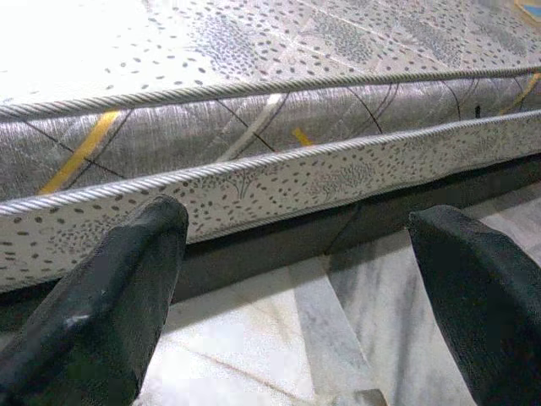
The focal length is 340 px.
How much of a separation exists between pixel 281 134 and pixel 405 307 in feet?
1.807

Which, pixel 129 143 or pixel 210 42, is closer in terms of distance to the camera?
pixel 129 143

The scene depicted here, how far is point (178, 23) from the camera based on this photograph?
36.8 cm

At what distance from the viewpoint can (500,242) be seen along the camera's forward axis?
7.1 centimetres

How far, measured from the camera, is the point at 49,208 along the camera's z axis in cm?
28.5

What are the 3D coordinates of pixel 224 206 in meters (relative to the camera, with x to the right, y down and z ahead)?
(-0.052, 0.009, 0.397)

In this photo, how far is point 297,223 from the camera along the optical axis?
1.708 ft

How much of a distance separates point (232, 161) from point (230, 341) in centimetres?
38.4

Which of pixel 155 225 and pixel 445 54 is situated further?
pixel 445 54

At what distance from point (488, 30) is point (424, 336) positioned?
1.864ft

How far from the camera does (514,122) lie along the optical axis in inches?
22.12

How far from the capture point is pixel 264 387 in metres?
0.572

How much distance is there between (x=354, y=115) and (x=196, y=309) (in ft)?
1.420

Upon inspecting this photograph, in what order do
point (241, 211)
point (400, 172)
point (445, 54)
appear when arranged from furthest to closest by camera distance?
point (400, 172) → point (445, 54) → point (241, 211)

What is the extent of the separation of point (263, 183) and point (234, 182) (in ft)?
0.128

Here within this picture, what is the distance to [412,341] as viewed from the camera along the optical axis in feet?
2.259

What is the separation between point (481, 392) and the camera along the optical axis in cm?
7.1

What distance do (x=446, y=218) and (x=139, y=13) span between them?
1.263ft

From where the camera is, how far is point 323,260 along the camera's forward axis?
29.27 inches

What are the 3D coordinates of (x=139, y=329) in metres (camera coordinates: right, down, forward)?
(-0.026, 0.026, 0.069)

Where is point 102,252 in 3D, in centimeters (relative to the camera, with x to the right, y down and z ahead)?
(-3.2, 1.0, 6.6)

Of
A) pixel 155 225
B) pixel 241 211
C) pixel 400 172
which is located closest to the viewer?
pixel 155 225
